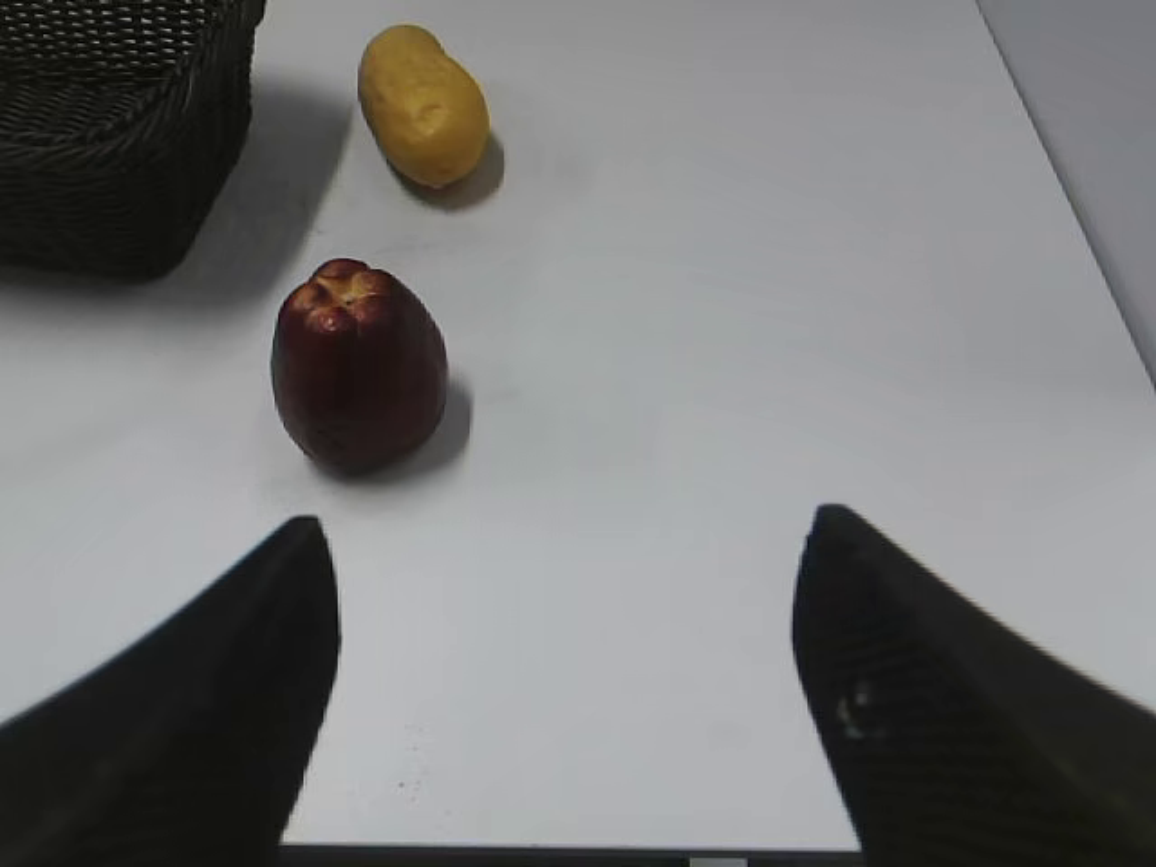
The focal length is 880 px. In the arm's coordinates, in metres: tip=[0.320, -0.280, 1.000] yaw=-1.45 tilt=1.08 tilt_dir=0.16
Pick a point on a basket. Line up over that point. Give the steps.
Basket: pixel (111, 134)
Where the gripper would land: below the picture
Error right in the picture: about -0.182 m
Error up in the picture: about 0.246 m
Picture right, in the arm's axes = (cos(yaw), sin(yaw)) = (cos(-1.45), sin(-1.45)) = (0.121, -0.993)
Picture up, in the arm's axes = (-sin(yaw), cos(yaw)) = (0.993, 0.121)
Move = error right * picture right + error up * picture up = -0.182 * (0.121, -0.993) + 0.246 * (0.993, 0.121) = (0.222, 0.210) m
Goal = tip + move = (0.320, -0.280) + (0.222, 0.210) = (0.542, -0.070) m
Distance to move = sqrt(0.222^2 + 0.210^2) = 0.306 m
Lined up before moving (within 0.02 m)? 0.306 >= 0.02, so no
